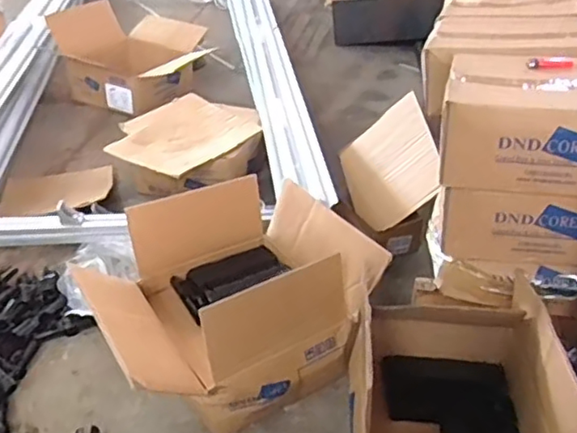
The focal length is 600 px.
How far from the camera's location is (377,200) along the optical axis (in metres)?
1.475

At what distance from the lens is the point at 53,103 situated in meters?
2.151

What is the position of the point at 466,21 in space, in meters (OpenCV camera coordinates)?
(0.437, -0.472, 1.445)

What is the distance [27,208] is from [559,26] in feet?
4.363

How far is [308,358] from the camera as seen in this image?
1027 mm

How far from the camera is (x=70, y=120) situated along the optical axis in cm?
207.7

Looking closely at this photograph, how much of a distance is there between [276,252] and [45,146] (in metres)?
1.028

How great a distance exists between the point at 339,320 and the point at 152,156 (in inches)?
28.50

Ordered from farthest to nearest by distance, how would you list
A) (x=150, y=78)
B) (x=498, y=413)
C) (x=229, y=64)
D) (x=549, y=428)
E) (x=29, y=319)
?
(x=229, y=64)
(x=150, y=78)
(x=29, y=319)
(x=498, y=413)
(x=549, y=428)

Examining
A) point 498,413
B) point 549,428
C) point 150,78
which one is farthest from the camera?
point 150,78

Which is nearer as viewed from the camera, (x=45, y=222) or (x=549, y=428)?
(x=549, y=428)

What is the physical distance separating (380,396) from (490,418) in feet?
0.642

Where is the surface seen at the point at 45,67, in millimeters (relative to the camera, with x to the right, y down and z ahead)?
(-784, -482, 2095)

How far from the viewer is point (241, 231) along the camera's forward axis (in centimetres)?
125.7

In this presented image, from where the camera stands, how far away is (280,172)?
4.667 feet

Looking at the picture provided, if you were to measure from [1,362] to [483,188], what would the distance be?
34.58 inches

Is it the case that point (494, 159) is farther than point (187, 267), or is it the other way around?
point (187, 267)

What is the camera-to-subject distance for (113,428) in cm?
102.6

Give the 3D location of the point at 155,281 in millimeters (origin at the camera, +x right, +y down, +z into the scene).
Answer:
(-251, 128, 1185)

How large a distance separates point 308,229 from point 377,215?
344mm

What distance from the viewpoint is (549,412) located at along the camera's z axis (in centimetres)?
85.3

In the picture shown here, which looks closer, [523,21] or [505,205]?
[505,205]

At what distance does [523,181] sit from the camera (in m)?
0.889
